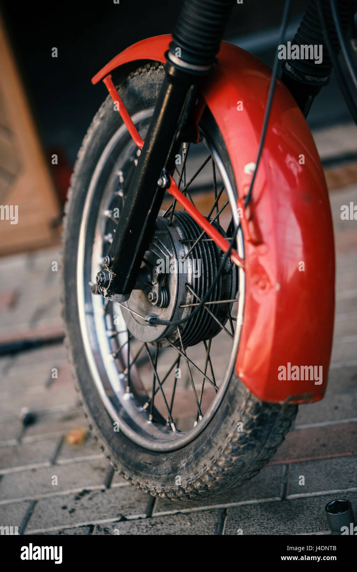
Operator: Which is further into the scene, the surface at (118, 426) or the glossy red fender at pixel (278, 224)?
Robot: The surface at (118, 426)
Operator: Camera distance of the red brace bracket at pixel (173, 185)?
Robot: 1142 millimetres
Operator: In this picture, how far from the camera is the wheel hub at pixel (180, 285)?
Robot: 1181 millimetres
